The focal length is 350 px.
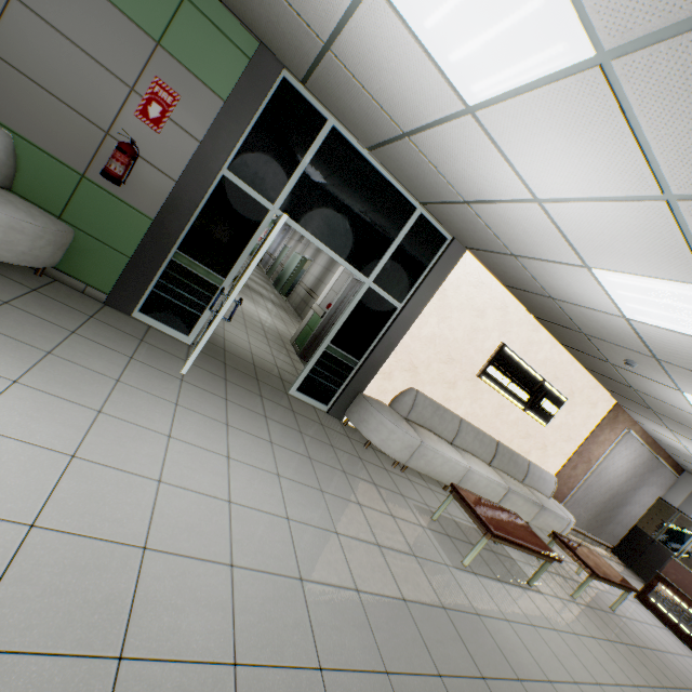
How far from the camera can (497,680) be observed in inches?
102

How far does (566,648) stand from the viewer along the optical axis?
3.65 meters

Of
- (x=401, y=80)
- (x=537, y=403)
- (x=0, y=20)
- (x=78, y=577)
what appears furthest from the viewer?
(x=537, y=403)

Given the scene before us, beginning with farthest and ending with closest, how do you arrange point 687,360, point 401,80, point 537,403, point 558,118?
point 537,403, point 687,360, point 401,80, point 558,118

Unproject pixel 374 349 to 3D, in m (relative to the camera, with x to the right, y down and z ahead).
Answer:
(0.44, 0.06, 5.32)

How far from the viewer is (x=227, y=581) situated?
193cm

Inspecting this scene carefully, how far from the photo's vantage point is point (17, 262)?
319 cm

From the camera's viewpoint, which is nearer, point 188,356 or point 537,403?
point 188,356

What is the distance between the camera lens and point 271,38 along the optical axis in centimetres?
338

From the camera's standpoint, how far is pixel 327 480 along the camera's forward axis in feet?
11.8

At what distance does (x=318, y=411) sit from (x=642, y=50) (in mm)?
4758

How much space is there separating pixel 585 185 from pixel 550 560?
4.47 meters

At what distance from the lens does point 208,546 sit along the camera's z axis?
6.70 feet

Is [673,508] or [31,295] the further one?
[673,508]

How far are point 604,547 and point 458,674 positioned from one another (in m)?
11.2

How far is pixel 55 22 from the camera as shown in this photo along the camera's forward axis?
122 inches

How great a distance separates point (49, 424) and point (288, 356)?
5.04 meters

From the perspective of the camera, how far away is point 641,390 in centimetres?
595

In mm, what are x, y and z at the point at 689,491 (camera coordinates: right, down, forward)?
(9922, 4203, 10000)

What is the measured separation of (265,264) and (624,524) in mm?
21503

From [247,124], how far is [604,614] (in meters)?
8.46

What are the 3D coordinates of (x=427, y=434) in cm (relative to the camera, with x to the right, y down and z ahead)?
(131, 142, 557)

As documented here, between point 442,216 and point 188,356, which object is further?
point 442,216
